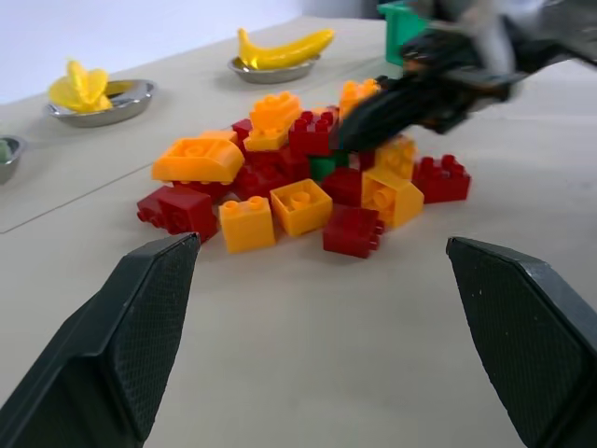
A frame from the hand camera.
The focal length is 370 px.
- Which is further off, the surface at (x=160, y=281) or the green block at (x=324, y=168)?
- The green block at (x=324, y=168).
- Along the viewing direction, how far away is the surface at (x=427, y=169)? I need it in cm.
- ~25.9cm.
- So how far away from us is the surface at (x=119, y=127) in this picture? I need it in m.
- ~0.443m.
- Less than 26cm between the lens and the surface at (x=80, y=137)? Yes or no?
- No.
